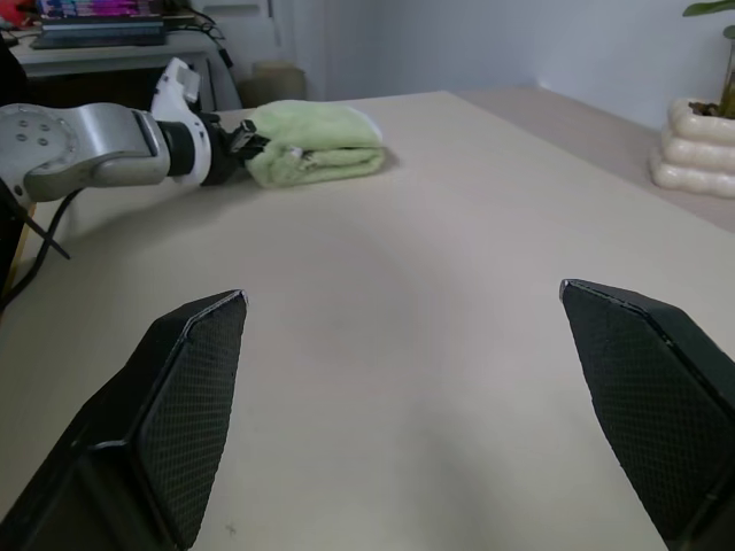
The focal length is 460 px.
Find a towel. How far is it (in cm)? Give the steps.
Pixel: (323, 142)
Endpoints: (265, 146), (379, 130)
Apparent span = √((379 − 265)² + (146 − 130)²) = 115 px
True span ≈ 12.2 cm
Depth = focal length × true span ÷ apparent span = 460 × 12.2 ÷ 115 = 48.8 cm
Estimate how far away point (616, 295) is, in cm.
8.4
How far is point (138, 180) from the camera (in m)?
0.36
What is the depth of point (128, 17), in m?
1.24
